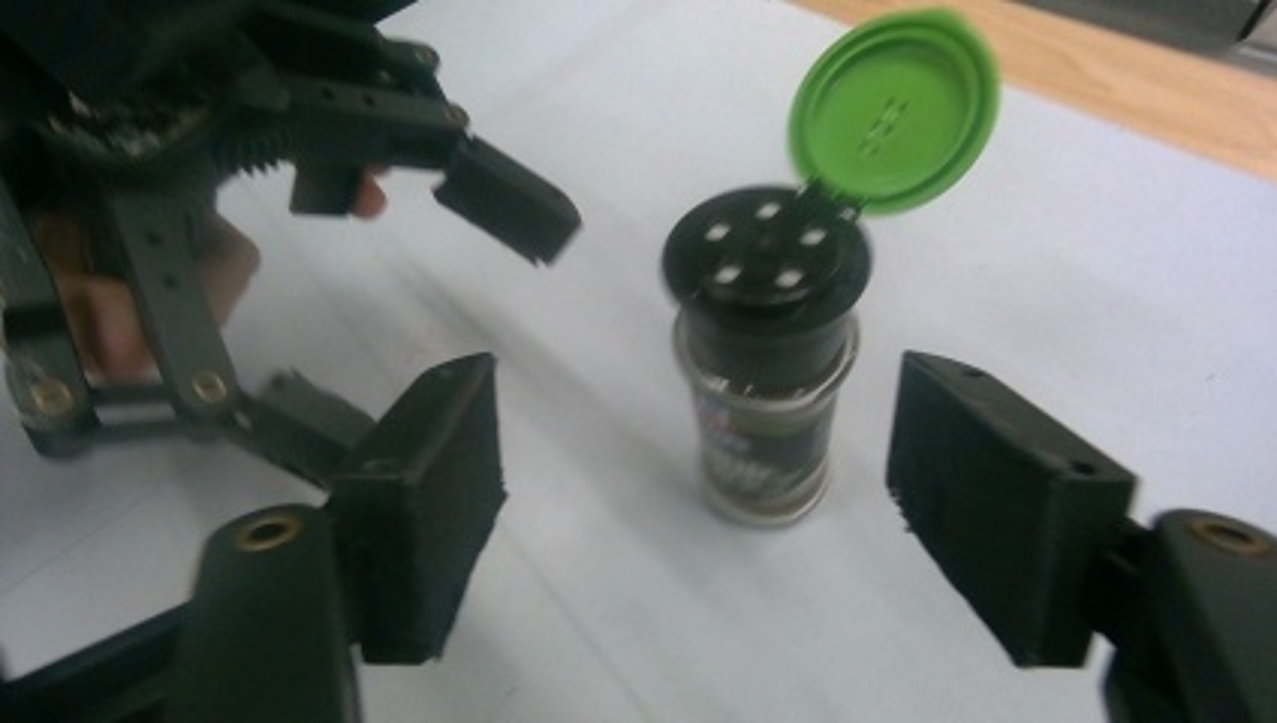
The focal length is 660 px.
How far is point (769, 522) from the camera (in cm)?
19.9
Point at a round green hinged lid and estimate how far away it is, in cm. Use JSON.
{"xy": [892, 112], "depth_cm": 13.3}
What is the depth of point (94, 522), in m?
0.239
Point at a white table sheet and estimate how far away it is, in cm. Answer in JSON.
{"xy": [1079, 275], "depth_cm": 23.7}
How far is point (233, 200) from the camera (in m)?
0.337
